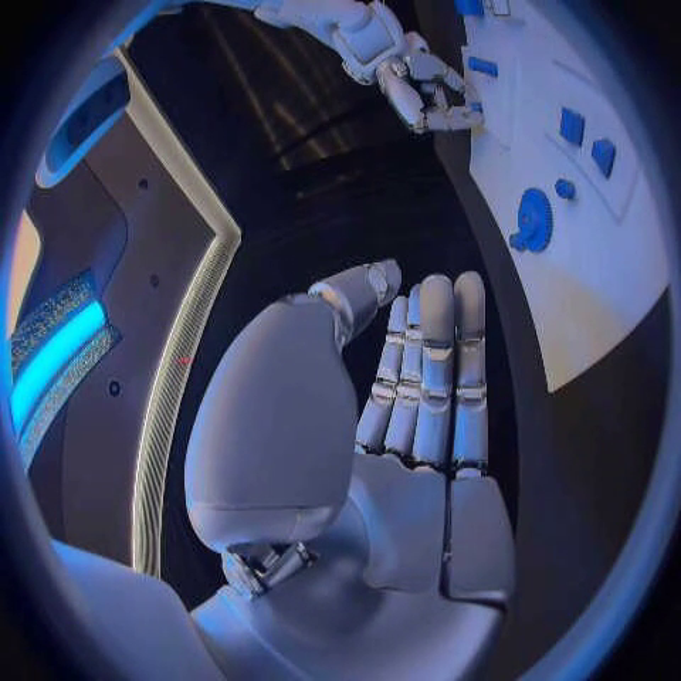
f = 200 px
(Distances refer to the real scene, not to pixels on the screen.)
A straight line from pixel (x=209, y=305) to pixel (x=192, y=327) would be 17.5 cm long.
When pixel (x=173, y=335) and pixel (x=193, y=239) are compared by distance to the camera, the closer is pixel (x=173, y=335).
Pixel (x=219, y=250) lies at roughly 128.3 cm from the camera.
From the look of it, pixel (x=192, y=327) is 103.5 cm from the camera.
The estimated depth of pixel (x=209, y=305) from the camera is 114.7 cm.
